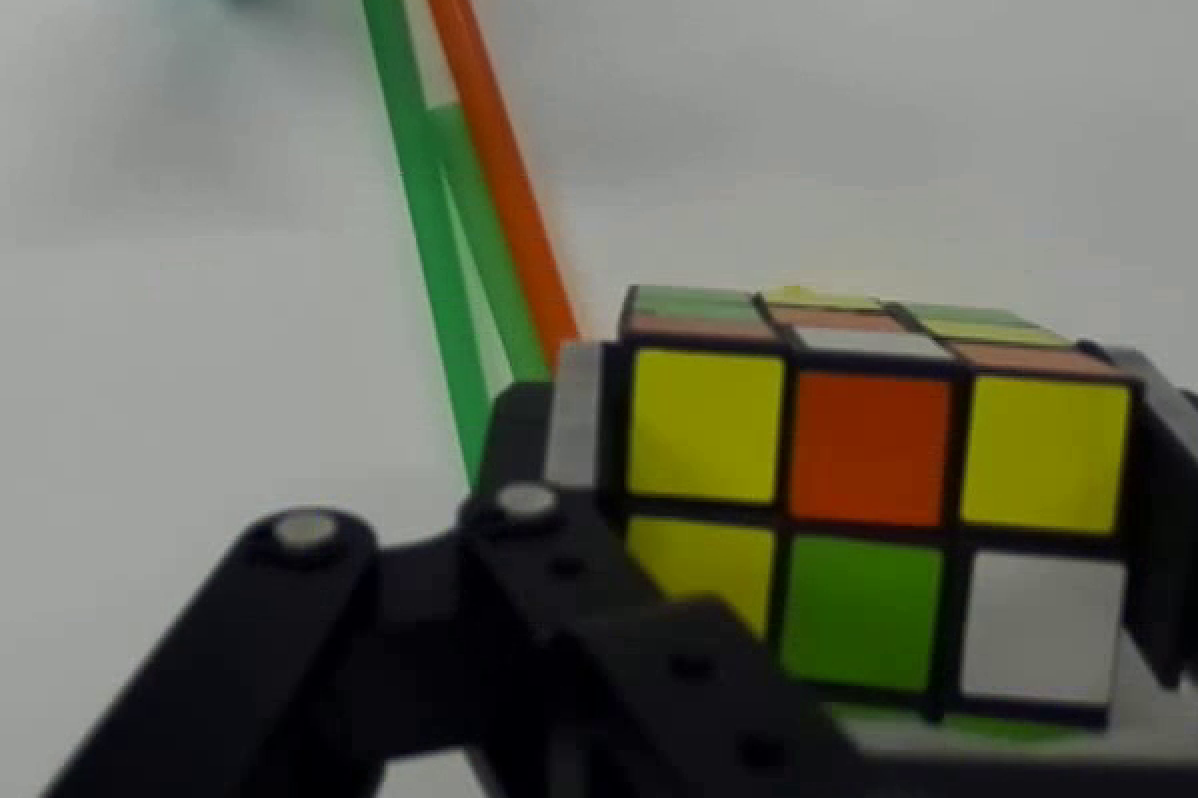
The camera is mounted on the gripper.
Which vertical rule-of-thirds line is the yellow block at pixel (1047, 423) farther from: left or right?
a: left b: right
a
A graduated filter darkens the photo progressively toward its top edge. Which of the cube at pixel (1047, 599) or the yellow block at pixel (1047, 423) gets darkened more?
a: the cube b: the yellow block
b
Treating the picture as a map oriented with south at the top, which is further south: the yellow block at pixel (1047, 423) or the cube at pixel (1047, 599)?
a: the cube b: the yellow block
b
